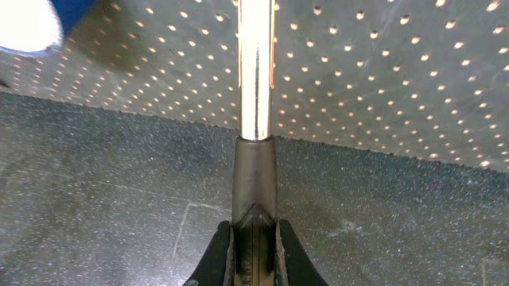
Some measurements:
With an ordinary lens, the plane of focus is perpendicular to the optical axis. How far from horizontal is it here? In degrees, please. around 22°
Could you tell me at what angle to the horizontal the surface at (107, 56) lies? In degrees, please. around 85°
